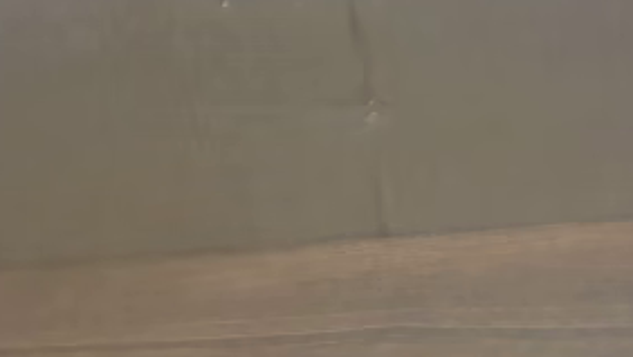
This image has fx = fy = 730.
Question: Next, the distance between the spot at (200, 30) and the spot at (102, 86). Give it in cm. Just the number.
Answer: 10.6

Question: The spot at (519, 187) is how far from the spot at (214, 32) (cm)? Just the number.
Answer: 27.9

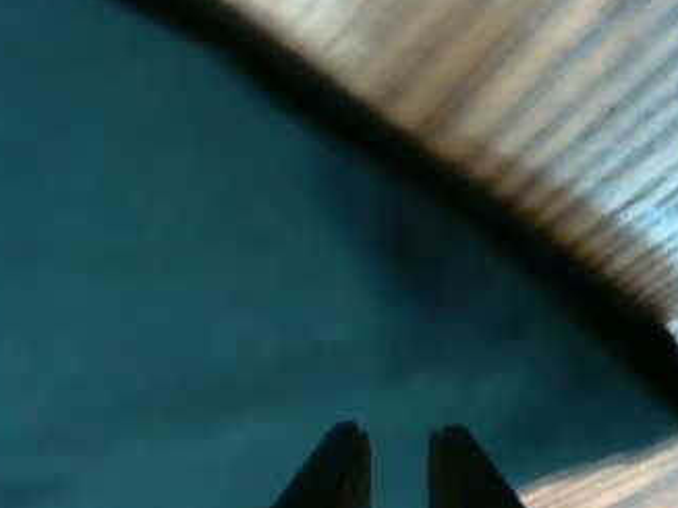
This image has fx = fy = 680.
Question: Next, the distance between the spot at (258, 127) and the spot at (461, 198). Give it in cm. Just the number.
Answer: 3.5

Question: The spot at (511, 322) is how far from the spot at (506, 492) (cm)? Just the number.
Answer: 5.6

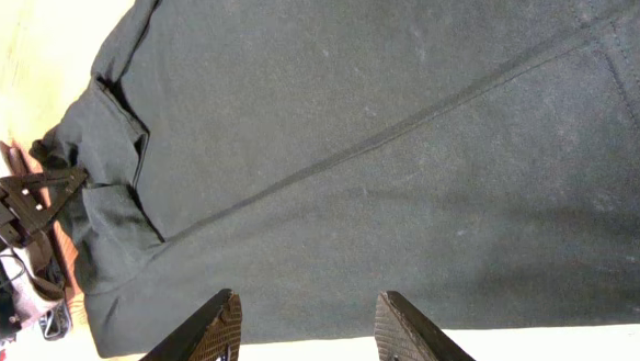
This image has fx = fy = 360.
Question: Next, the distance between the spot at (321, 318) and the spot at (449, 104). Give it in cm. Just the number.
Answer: 17.6

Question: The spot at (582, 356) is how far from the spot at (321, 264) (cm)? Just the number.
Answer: 15.6

